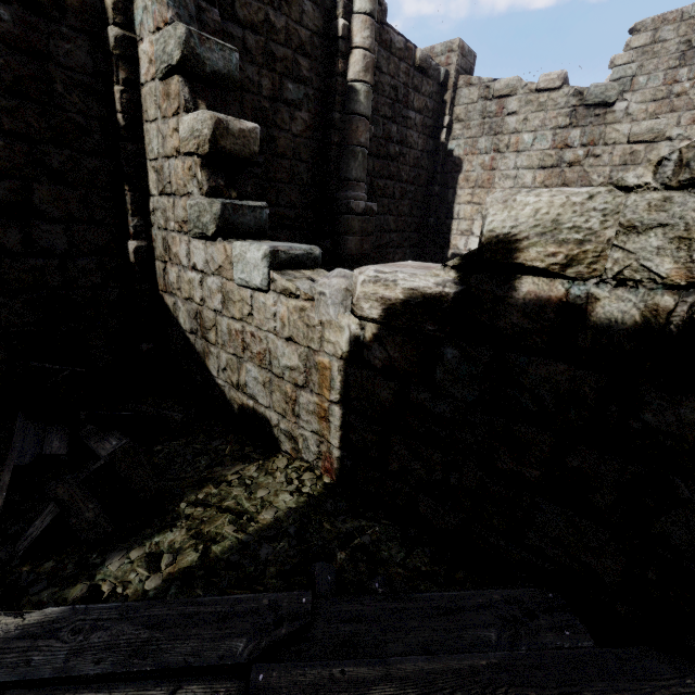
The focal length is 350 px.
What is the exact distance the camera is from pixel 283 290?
360 centimetres

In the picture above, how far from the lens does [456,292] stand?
7.84 feet

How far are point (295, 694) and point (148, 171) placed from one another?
20.3 feet

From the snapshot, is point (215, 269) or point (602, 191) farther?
point (215, 269)

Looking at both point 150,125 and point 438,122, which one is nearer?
point 150,125

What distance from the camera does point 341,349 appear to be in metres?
3.23

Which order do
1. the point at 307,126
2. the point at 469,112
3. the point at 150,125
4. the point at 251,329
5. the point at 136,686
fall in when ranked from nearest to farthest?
the point at 136,686
the point at 251,329
the point at 150,125
the point at 307,126
the point at 469,112

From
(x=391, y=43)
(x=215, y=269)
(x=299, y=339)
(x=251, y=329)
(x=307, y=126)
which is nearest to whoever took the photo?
(x=299, y=339)

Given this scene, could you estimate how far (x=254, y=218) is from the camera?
4.54 m

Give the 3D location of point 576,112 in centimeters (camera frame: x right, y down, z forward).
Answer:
(591, -608, 898)

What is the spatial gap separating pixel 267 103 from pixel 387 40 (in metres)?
4.26

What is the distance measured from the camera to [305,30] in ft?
22.6

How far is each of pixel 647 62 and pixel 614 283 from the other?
15632mm

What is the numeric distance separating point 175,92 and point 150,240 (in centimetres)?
212

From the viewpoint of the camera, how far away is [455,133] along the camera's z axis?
11.0 meters

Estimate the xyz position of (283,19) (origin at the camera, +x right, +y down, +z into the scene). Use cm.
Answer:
(-119, -615, 650)

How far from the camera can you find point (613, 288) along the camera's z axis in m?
1.87

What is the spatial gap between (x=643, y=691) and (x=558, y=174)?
35.7ft

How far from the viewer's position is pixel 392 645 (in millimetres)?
1990

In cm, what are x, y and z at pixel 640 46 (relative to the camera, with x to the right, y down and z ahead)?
(967, -996, 1148)

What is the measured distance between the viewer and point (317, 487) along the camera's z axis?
143 inches

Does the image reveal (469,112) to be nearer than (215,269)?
No

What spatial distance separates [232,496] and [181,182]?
3.96 m
